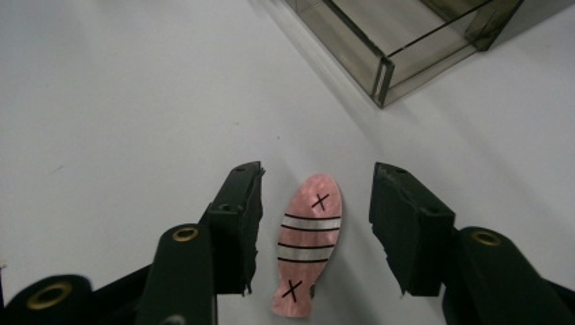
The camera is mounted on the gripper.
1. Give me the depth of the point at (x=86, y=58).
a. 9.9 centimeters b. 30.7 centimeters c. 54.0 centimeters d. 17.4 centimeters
d.
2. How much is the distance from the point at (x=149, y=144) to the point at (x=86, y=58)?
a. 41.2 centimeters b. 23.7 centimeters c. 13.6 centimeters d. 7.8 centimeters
d.
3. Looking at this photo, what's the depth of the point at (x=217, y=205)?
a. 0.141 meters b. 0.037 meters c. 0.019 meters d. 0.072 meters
d.
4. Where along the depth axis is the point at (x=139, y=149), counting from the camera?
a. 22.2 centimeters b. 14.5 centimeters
b.
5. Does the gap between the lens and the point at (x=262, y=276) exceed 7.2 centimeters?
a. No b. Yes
b.
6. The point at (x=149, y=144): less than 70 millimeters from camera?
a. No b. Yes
a.
